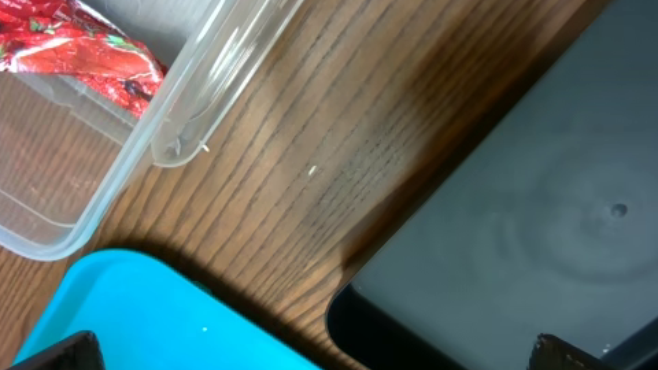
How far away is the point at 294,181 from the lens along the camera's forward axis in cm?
24.1

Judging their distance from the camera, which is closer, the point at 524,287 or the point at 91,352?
the point at 91,352

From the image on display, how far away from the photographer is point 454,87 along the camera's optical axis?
215mm

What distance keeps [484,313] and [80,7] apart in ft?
0.85

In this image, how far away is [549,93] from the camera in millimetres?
210

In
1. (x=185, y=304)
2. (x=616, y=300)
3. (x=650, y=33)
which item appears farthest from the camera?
(x=185, y=304)

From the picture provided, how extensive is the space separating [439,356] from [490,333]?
0.03m

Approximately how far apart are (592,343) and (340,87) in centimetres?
20.4

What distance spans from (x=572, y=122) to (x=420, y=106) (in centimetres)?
7.1

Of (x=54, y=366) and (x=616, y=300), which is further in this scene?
(x=616, y=300)

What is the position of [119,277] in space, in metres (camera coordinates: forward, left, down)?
(0.273, 0.132, 0.058)

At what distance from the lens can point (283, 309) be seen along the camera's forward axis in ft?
0.89

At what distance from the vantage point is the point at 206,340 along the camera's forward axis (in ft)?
0.93

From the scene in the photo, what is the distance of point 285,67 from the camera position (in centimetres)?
22.0

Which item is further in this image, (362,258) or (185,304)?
(185,304)

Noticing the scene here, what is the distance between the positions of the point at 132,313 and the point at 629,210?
0.962 feet

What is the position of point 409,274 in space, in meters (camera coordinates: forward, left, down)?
(0.252, -0.045, 0.051)

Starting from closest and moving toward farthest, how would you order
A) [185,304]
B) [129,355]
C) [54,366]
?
[54,366], [185,304], [129,355]

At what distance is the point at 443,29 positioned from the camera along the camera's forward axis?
0.678 ft

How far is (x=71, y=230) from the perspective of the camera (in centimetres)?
14.7

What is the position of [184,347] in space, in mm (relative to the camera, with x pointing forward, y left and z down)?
(289, 96, 108)

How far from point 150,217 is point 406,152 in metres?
0.15

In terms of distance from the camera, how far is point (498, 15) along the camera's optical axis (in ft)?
0.66
